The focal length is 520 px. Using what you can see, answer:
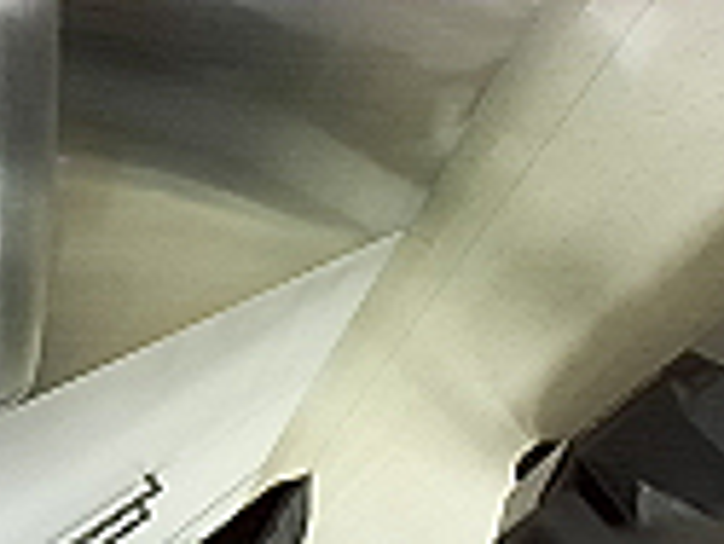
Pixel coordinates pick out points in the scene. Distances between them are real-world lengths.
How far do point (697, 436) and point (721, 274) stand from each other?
0.890ft

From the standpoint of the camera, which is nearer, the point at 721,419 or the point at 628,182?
the point at 721,419

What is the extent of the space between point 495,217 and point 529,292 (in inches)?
6.00

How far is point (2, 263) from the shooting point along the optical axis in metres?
0.262

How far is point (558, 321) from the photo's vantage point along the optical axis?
0.923 metres

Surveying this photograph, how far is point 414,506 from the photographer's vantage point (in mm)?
1360

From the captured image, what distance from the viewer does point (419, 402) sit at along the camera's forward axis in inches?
48.13

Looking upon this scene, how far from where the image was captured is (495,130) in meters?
0.889

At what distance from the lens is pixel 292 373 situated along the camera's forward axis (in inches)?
47.57

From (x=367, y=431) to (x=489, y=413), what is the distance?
40.2cm

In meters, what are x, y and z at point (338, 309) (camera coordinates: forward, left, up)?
(1.117, 0.048, -0.080)

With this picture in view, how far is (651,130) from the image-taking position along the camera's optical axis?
2.437 ft

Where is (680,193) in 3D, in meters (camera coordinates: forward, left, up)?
(0.742, -0.468, 0.115)

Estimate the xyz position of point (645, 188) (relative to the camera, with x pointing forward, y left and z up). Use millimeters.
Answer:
(769, -431, 128)

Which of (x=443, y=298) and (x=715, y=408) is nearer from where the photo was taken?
(x=715, y=408)

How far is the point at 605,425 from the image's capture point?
0.699 metres

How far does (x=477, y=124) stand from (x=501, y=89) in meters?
0.071

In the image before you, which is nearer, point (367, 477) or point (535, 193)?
point (535, 193)

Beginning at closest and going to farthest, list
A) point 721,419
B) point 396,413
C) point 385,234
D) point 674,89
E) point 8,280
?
1. point 8,280
2. point 721,419
3. point 674,89
4. point 385,234
5. point 396,413

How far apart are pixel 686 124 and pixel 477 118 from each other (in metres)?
0.324

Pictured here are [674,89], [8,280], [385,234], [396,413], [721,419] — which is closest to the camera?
[8,280]

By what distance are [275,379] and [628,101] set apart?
2.790 ft

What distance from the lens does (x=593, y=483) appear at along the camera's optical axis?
2.292ft
